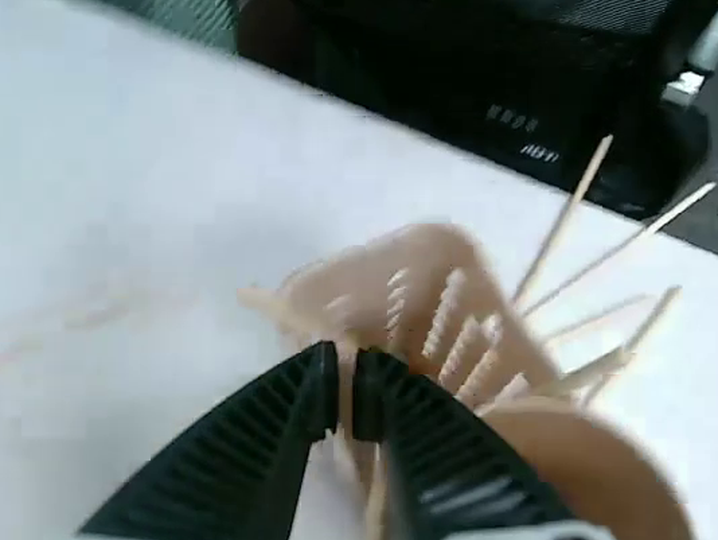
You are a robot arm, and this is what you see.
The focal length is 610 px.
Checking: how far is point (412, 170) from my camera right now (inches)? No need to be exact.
18 in
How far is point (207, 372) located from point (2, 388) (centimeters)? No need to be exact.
12 cm
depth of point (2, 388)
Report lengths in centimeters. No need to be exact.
35 cm
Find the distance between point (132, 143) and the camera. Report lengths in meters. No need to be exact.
0.46 m
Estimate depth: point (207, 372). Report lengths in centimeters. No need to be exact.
37 cm
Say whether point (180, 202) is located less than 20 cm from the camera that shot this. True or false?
false
